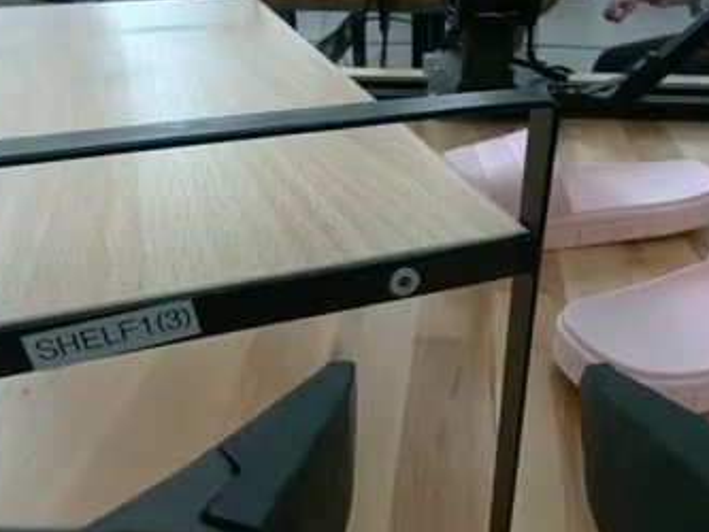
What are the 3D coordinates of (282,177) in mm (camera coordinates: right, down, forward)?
(-21, -26, 204)

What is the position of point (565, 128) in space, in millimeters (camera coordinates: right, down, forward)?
(212, -138, 678)

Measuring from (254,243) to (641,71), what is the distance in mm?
641

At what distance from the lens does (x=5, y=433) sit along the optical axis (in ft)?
1.113

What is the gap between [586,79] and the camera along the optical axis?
722 mm

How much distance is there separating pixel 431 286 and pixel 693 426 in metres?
0.091

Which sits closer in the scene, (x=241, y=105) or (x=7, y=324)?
(x=7, y=324)

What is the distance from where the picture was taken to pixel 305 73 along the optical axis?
0.320 meters

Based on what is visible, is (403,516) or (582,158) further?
(582,158)

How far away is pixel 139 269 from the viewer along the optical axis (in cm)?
15.8

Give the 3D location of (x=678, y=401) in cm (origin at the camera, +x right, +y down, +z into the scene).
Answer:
(14.9, 6.2, 30.3)

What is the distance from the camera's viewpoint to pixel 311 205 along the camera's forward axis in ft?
0.611

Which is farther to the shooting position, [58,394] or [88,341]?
[58,394]

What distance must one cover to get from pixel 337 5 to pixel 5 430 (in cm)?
160.5

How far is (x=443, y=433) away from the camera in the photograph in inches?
12.66

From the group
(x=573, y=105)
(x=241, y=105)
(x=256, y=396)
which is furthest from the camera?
(x=573, y=105)

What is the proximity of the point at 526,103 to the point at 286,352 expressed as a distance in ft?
0.839

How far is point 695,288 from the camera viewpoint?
0.362m

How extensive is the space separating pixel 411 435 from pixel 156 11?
315mm

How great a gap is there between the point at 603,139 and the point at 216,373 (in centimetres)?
45.7

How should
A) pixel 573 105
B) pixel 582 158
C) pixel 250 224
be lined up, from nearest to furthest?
pixel 250 224 → pixel 582 158 → pixel 573 105

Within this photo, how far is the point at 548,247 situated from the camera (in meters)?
0.466

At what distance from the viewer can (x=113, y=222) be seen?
180 mm
